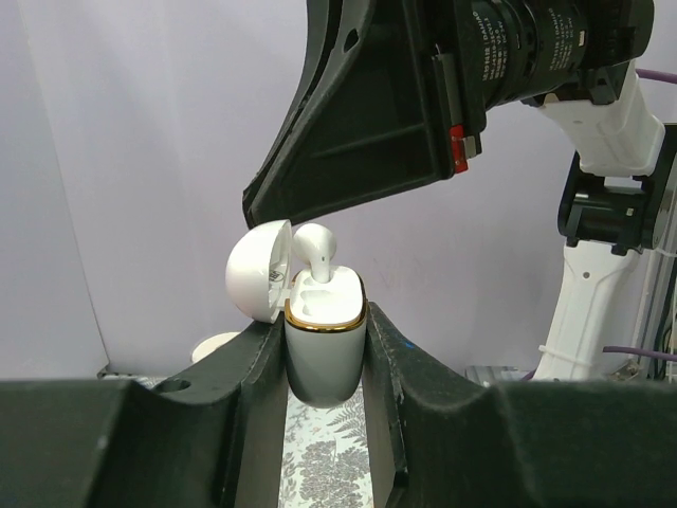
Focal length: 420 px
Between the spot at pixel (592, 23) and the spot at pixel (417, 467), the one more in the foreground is the spot at pixel (417, 467).
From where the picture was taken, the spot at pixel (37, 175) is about 0.71 m away.
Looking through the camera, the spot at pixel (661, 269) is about 0.66 m away.
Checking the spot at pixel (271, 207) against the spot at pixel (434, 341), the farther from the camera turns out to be the spot at pixel (434, 341).
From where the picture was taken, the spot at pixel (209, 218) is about 0.75 m away.
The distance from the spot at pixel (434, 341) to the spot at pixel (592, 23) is 0.61 m.
